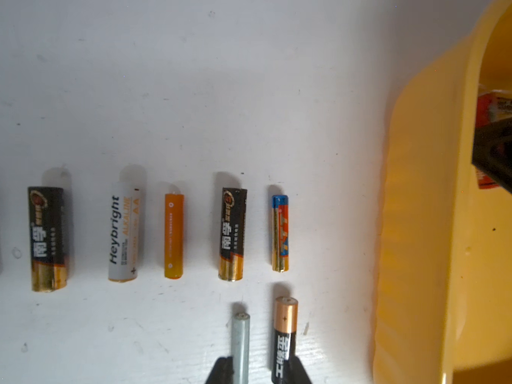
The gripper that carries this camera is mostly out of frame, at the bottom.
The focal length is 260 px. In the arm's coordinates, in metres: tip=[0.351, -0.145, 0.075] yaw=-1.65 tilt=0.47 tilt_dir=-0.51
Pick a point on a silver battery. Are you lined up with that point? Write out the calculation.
Silver battery: pixel (239, 338)
Spot straight below the gripper: (239, 306)
Error right in the image ≈ -0.001 m
Error up in the image ≈ -0.015 m
Image right, in the arm's axes = (cos(yaw), sin(yaw)) = (cos(-1.65), sin(-1.65)) = (-0.079, -0.997)
Image up, in the arm's axes = (-sin(yaw), cos(yaw)) = (0.997, -0.079)
Move = error right × image right + error up × image up = -0.001 × (-0.079, -0.997) + (-0.015) × (0.997, -0.079) = (-0.015, 0.002) m
Goal = tip + move = (0.351, -0.145) + (-0.015, 0.002) = (0.336, -0.143) m
Length of the move = √((-0.015)² + 0.002²) = 0.015 m
Lined up (within 0.02 m)? 0.015 < 0.02, so yes
